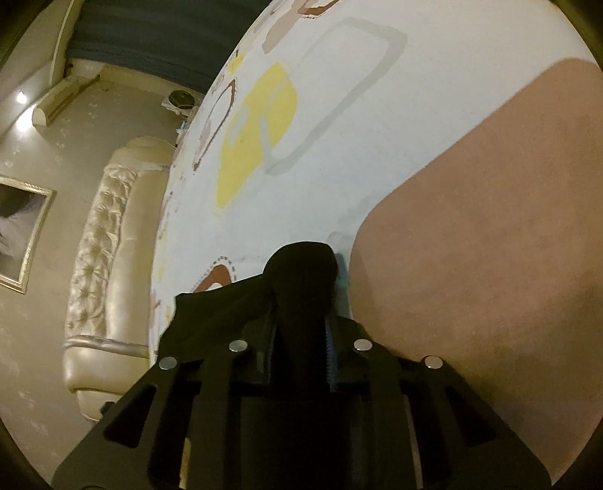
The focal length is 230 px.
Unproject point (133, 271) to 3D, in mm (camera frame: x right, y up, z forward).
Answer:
(-958, -165, 1070)

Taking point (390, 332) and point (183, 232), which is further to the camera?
point (183, 232)

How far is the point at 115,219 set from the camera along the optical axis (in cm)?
115.9

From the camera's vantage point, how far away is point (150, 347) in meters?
0.849

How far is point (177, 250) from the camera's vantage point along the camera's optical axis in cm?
51.8

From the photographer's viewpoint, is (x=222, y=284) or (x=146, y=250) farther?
(x=146, y=250)

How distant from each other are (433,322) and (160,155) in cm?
201.0

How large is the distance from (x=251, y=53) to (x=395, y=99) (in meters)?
0.581

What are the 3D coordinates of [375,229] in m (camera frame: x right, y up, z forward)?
(0.033, 0.006, 0.099)

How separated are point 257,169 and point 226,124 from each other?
0.253 m

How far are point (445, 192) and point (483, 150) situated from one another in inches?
0.95

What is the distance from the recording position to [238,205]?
0.767 feet

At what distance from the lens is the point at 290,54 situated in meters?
0.223

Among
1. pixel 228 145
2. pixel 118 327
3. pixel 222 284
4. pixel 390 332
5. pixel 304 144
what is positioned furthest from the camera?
pixel 118 327

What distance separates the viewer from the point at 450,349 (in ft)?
0.204

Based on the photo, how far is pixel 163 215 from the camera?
1.124 m

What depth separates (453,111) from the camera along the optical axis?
2.79 inches

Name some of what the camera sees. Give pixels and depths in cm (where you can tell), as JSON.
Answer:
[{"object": "patterned sheet", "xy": [339, 132], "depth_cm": 12.8}, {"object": "black pants", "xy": [302, 271], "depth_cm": 11.1}, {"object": "cream tufted headboard", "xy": [98, 245]}]
